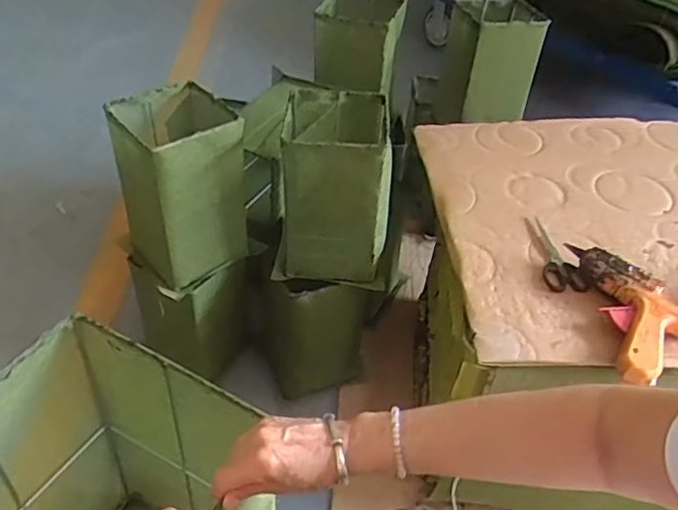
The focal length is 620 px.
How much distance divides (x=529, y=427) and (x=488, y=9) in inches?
35.38

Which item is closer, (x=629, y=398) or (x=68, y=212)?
(x=629, y=398)

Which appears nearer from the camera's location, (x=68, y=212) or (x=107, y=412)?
(x=107, y=412)

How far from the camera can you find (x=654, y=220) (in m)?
0.976

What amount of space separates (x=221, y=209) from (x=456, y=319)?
37.1cm

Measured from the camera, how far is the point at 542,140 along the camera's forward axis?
3.682 feet

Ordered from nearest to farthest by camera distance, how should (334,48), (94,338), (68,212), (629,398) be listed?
1. (629,398)
2. (94,338)
3. (334,48)
4. (68,212)

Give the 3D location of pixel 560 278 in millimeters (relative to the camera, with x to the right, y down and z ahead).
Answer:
(305, 33, 867)

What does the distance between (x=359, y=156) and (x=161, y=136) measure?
31.2 centimetres

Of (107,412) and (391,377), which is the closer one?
(107,412)

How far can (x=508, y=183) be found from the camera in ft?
3.393

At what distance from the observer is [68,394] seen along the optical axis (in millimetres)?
728

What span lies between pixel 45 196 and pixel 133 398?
87.2cm

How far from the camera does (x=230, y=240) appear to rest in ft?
3.111

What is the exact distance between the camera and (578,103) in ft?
5.793

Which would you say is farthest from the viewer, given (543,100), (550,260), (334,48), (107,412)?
(543,100)

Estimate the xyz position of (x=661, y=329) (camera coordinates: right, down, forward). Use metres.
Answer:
(0.393, 0.091, 0.770)

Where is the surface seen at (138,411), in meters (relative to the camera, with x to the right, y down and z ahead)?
(-0.244, 0.190, 0.747)

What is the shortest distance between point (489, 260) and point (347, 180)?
0.231 m

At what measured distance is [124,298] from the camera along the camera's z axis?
1.178m

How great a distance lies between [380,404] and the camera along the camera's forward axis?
44.85 inches

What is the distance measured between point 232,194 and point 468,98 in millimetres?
497

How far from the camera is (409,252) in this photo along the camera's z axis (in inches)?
54.63
